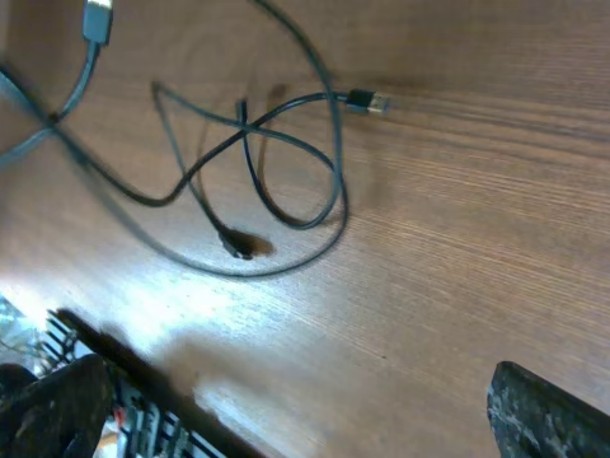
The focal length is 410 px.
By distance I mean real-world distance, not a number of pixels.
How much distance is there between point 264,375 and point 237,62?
315 millimetres

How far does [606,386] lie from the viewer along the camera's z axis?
0.244 meters

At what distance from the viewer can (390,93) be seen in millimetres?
327

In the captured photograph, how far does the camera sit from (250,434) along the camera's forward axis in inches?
15.90

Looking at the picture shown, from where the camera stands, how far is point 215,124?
0.442 metres

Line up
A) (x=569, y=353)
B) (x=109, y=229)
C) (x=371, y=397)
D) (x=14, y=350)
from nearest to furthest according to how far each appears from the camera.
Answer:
(x=569, y=353)
(x=371, y=397)
(x=109, y=229)
(x=14, y=350)

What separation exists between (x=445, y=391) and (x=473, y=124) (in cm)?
19.2

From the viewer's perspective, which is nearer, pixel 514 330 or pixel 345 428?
pixel 514 330

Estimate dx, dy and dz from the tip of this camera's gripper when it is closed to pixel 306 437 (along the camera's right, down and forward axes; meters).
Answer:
(0.002, 0.150, 0.271)

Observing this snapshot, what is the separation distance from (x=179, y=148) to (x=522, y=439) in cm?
45.6

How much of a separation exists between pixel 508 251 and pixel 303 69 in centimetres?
23.5

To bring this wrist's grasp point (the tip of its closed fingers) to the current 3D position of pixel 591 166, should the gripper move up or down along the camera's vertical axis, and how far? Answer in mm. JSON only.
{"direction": "up", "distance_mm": 73}

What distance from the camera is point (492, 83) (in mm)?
283

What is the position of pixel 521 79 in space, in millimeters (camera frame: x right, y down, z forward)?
(144, -99, 273)

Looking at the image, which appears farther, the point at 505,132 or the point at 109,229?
the point at 109,229

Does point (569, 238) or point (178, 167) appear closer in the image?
point (569, 238)

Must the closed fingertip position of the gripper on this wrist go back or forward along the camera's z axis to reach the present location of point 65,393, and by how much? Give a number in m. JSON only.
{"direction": "back", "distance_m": 0.018}

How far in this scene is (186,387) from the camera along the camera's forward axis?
461 millimetres

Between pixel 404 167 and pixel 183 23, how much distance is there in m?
0.331

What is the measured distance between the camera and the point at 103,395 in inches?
3.64

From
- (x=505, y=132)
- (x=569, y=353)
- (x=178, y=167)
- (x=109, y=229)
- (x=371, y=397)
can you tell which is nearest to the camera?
(x=569, y=353)

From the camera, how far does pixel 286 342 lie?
1.248ft

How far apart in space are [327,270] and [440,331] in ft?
0.345

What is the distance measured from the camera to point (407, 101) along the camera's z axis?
31.8cm

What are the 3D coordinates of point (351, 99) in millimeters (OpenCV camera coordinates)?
(39, -108, 345)

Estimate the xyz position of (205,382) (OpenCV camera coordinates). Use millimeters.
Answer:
(-108, 165, 443)

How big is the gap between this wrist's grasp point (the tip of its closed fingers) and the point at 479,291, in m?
0.226
